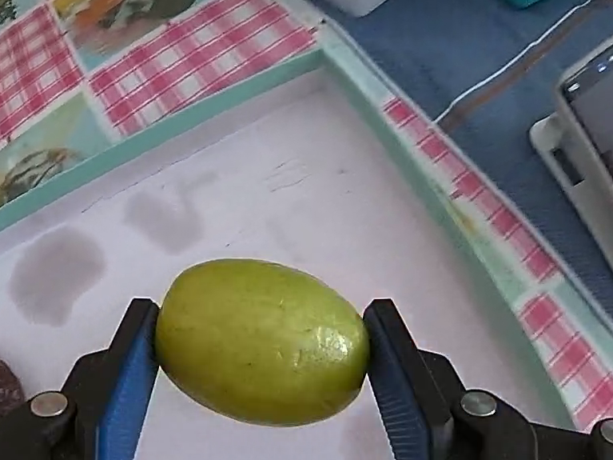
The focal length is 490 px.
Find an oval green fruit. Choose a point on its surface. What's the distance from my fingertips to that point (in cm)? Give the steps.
Where the fingertips would meet: pixel (261, 320), depth ~ 12.9 cm
Oval green fruit: pixel (257, 341), depth ~ 9.9 cm
Ahead = object depth - fingertip depth = 9.9 - 12.9 = -3.0 cm
Right of the fingertips ~ -0.1 cm
Down from the fingertips ~ -0.4 cm
Straight-line distance = sqrt(ahead**2 + right**2 + down**2) = sqrt((-3.0)**2 + (-0.1)**2 + (-0.4)**2) = 3.0 cm
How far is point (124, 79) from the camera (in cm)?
28.3
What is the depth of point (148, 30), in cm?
29.7
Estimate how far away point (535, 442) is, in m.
0.062
